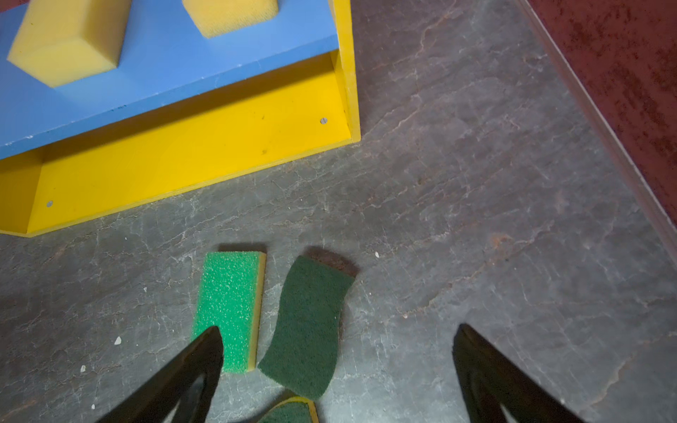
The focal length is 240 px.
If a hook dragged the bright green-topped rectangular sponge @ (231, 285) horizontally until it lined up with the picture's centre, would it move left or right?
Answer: right
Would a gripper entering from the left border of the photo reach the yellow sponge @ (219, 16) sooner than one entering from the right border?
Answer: yes
